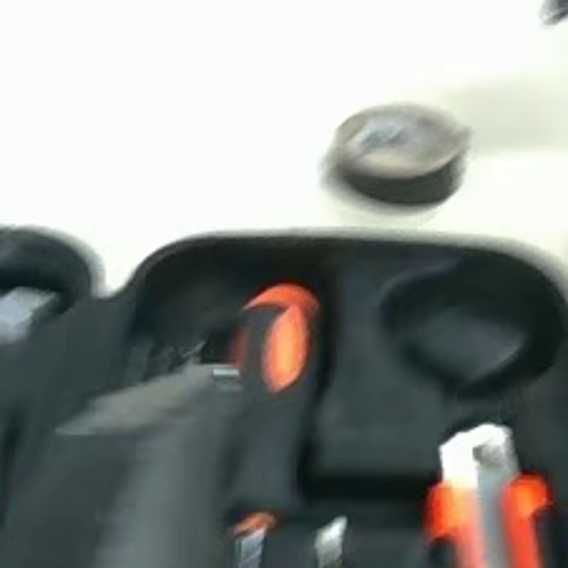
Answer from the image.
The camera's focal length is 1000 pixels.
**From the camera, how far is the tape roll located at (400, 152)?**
Estimated at 15.6 inches.

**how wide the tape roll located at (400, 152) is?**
Just about 2.1 inches.

